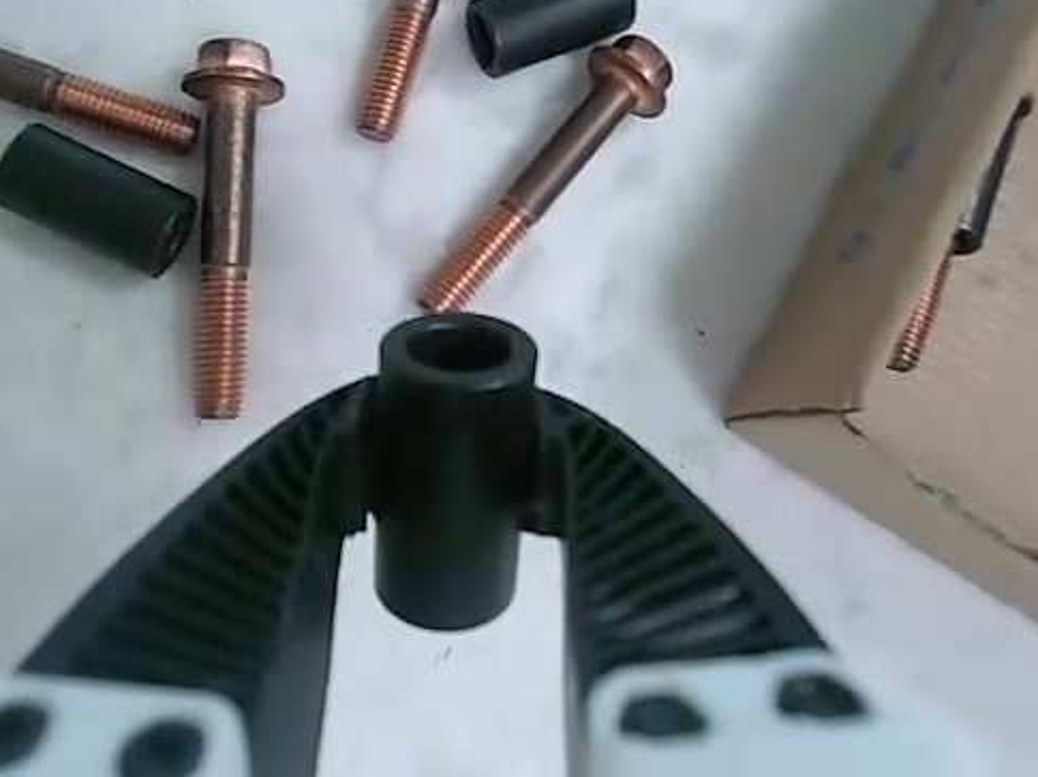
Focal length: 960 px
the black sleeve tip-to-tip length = 4.2 cm.
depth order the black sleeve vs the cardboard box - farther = The cardboard box.
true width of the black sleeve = 2.2 cm.
